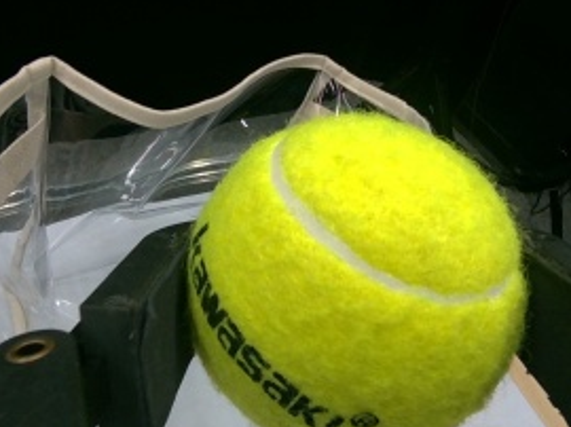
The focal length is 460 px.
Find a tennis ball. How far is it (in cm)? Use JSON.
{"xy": [356, 284], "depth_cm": 6.6}
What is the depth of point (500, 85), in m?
1.484
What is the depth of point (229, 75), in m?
1.248
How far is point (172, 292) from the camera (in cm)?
7.9
